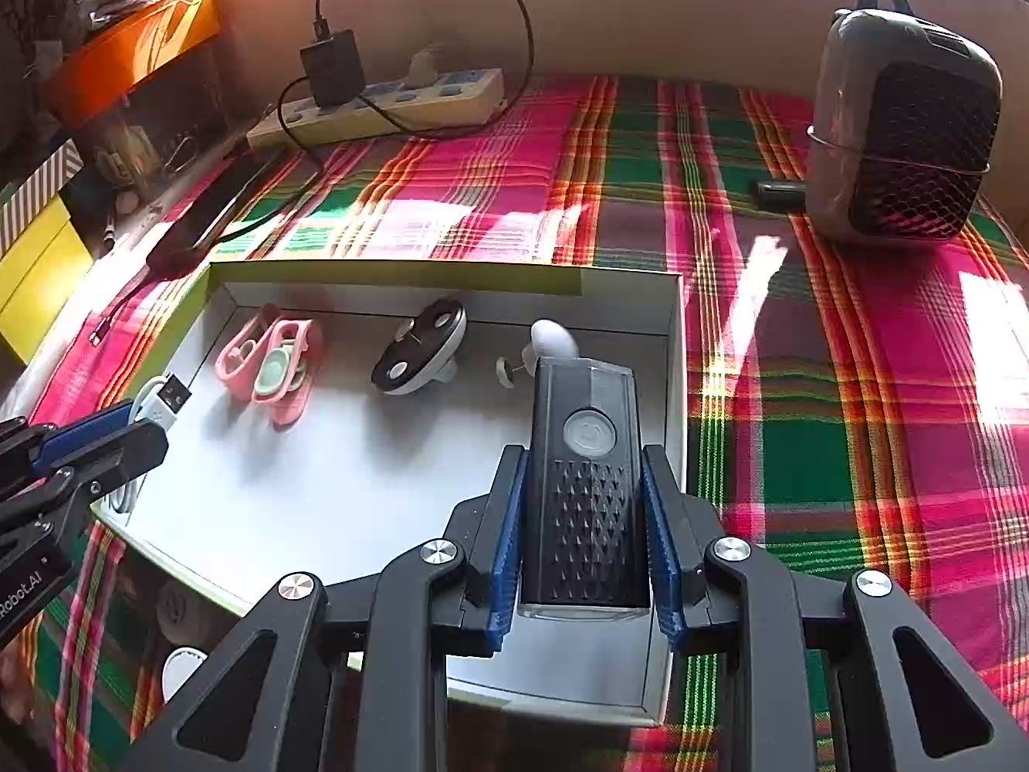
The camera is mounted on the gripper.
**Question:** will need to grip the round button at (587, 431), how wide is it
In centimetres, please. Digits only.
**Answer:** 1.3

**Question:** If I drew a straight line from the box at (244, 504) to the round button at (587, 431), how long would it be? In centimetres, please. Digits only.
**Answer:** 15.1

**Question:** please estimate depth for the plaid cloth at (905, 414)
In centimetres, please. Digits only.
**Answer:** 16.6

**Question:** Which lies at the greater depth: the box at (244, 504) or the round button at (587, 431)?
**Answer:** box

